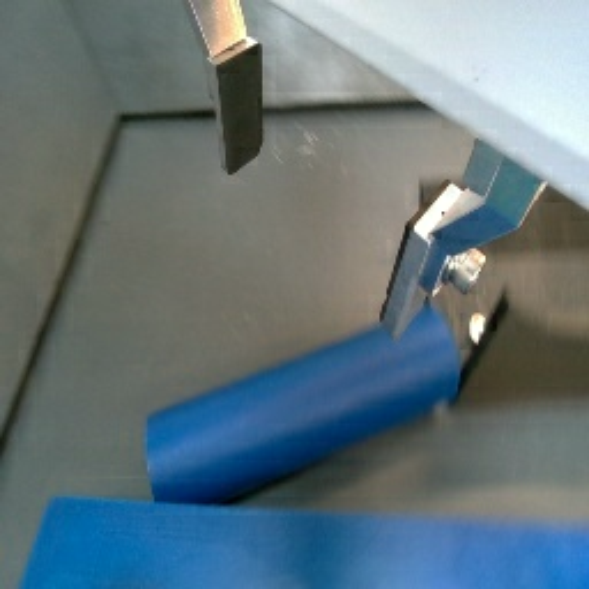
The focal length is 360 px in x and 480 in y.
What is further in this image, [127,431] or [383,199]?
[383,199]

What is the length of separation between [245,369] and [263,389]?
0.165ft

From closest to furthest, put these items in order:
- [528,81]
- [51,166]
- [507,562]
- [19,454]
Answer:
[528,81] < [507,562] < [19,454] < [51,166]

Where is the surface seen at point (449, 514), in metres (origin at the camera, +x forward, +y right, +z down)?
(0.178, 0.081, 0.081)

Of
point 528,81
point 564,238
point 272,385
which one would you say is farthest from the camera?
point 564,238

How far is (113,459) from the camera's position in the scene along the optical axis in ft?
0.642

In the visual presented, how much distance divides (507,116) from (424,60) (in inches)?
0.66

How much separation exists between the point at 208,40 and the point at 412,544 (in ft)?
0.502

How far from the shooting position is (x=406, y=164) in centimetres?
30.5

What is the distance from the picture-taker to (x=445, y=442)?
0.195 metres

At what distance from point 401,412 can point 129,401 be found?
153 millimetres

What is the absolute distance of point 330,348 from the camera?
0.604ft

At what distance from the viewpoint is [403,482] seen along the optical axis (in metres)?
0.186

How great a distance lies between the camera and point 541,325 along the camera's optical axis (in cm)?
15.6

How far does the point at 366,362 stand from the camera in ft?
0.577

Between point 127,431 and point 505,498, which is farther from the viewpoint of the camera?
point 127,431

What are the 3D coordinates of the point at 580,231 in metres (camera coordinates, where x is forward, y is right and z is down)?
(0.241, 0.198, -0.033)

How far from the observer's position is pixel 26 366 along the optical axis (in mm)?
217

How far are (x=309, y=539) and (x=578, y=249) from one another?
23.9cm

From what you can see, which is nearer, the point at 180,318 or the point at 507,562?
the point at 507,562

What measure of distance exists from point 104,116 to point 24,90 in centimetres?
6.4

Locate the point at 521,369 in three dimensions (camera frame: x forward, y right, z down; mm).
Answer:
(179, 117, 27)

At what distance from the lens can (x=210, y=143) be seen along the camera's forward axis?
32.6 centimetres
